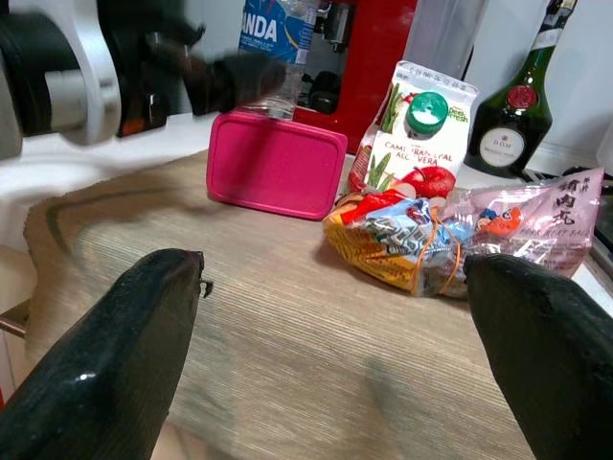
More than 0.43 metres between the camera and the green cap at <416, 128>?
Nope
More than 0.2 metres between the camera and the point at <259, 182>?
Yep
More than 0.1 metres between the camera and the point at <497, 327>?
Nope
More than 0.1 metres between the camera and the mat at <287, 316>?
Yep
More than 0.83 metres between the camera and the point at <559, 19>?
Nope
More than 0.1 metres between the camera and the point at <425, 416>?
Yep
